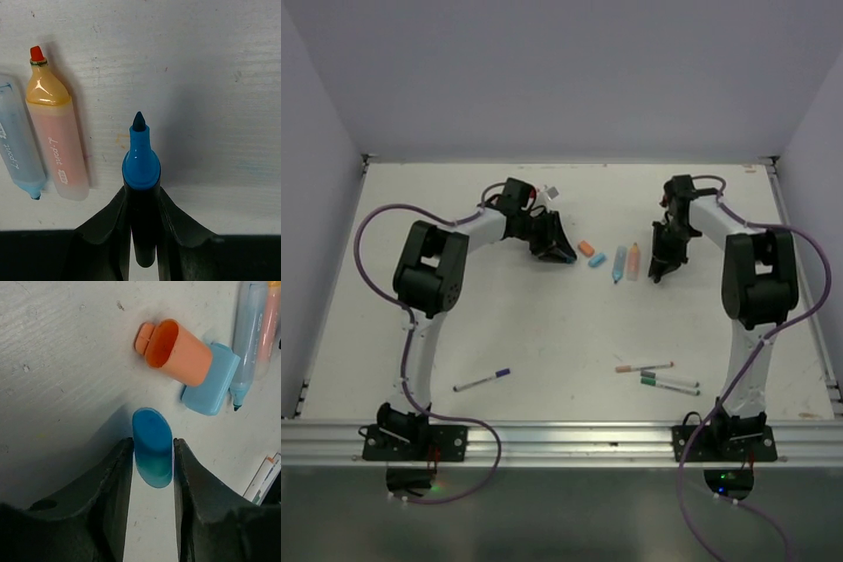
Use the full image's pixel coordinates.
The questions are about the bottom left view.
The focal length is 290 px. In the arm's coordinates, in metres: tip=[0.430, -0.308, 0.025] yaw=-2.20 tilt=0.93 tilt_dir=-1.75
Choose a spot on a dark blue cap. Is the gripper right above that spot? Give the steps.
Dark blue cap: pixel (152, 438)
Where the gripper would land: (138, 430)
Error right in the image ≈ -0.011 m, after correcting for the viewing angle (in raw pixels, the point is right of the landing spot)
Error up in the image ≈ 0.010 m, after correcting for the viewing angle (in raw pixels, the point is below the landing spot)
Image right, in the arm's axes = (cos(yaw), sin(yaw)) = (cos(-2.20), sin(-2.20)) = (-0.589, -0.808)
Image up, in the arm's axes = (-sin(yaw), cos(yaw)) = (0.808, -0.589)
Move = error right × image right + error up × image up = -0.011 × (-0.589, -0.808) + 0.010 × (0.808, -0.589) = (0.015, 0.003) m
Target = tip + move = (0.430, -0.308) + (0.015, 0.003) = (0.445, -0.305) m
Length of the move = √(0.015² + 0.003²) = 0.015 m
Lined up (within 0.02 m)? 0.015 < 0.02, so yes
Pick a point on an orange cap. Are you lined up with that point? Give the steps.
Orange cap: pixel (180, 352)
Where the gripper would land: (138, 430)
Error right in the image ≈ 0.010 m
Error up in the image ≈ 0.046 m
Image right, in the arm's axes = (cos(yaw), sin(yaw)) = (cos(-2.20), sin(-2.20)) = (-0.589, -0.808)
Image up, in the arm's axes = (-sin(yaw), cos(yaw)) = (0.808, -0.589)
Move = error right × image right + error up × image up = 0.010 × (-0.589, -0.808) + 0.046 × (0.808, -0.589) = (0.031, -0.035) m
Target = tip + move = (0.430, -0.308) + (0.031, -0.035) = (0.461, -0.343) m
Length of the move = √(0.031² + (-0.035)²) = 0.047 m
Lined up (within 0.02 m)? 0.047 ≥ 0.02, so no
